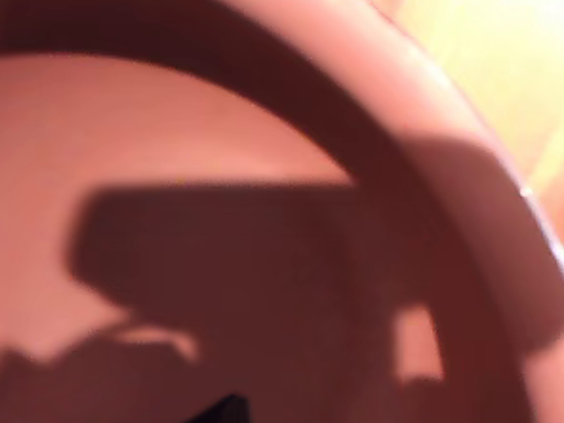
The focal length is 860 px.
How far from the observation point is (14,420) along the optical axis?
0.24 m

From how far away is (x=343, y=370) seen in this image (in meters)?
0.22

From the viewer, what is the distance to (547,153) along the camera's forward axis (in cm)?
21.0

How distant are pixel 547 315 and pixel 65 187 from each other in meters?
0.14

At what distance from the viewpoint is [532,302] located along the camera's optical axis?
4.78 inches

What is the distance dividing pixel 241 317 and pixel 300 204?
3.5 centimetres

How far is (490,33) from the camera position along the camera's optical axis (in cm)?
20.9

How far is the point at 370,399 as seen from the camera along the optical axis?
0.22 m

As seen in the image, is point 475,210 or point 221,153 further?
point 221,153

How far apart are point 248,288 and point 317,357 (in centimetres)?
2.5

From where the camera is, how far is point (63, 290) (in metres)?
0.23

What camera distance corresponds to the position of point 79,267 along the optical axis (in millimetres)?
233

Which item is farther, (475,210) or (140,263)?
(140,263)

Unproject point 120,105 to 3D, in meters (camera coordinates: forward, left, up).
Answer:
(0.215, 0.038, 0.025)

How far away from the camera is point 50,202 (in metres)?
0.23

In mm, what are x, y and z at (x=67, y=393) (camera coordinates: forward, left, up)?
(238, 55, -48)

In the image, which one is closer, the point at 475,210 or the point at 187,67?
the point at 475,210

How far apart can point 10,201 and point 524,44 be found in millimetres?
133

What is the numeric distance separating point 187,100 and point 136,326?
0.06 metres

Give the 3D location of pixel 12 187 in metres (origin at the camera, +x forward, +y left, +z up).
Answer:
(0.225, 0.065, 0.006)

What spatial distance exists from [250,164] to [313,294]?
0.120 feet
